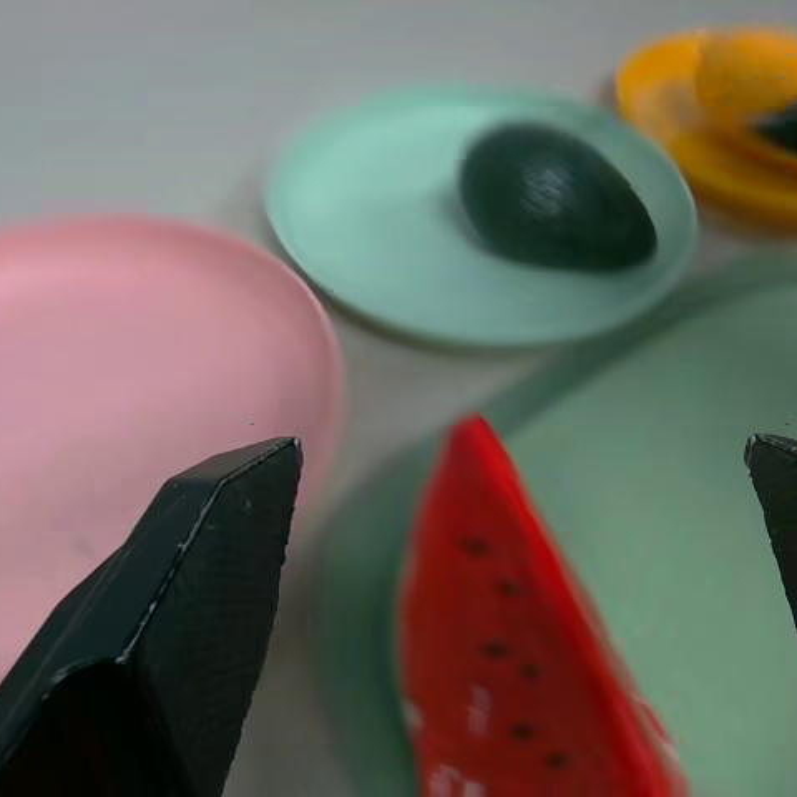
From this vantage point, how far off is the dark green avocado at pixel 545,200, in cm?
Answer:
Approx. 27.7 cm.
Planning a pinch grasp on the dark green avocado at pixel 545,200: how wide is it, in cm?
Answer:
Approx. 8.2 cm.
